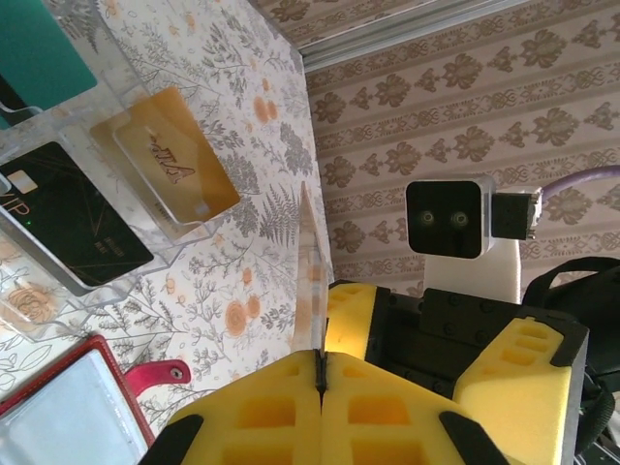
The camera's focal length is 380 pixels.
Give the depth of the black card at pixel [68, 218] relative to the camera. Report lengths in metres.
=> 0.207
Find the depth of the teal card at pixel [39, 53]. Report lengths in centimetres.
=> 17.2
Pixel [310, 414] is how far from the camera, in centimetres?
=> 6.3
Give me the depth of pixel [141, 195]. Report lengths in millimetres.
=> 230
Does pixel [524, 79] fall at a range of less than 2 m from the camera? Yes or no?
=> Yes
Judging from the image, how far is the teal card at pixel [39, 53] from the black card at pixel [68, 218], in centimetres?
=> 8.3
